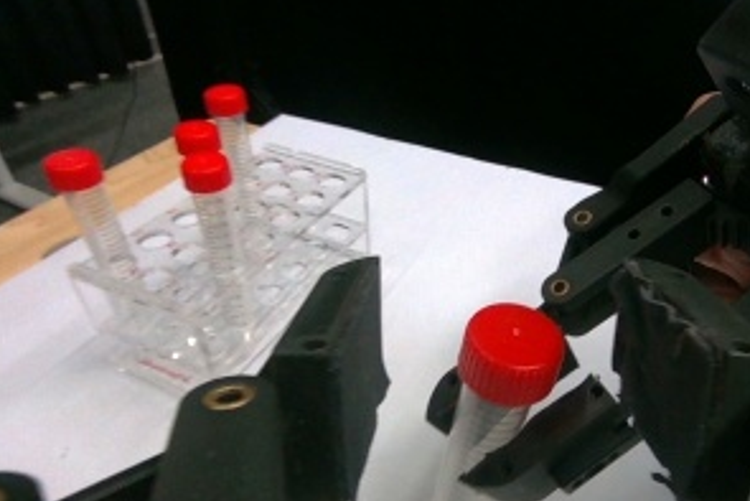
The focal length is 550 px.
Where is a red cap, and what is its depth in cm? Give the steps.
Location: (514, 344)
Edges: (463, 343), (561, 368)
Size in pixels = √((561 - 463)² + (368 - 343)²) = 101 px
Real size ≈ 2.1 cm
Distance = focal length × real size / size in pixels = 550 × 2.1 / 101 = 11.4 cm
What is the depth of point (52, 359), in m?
0.316
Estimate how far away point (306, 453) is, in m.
0.081
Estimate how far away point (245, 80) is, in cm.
143.0
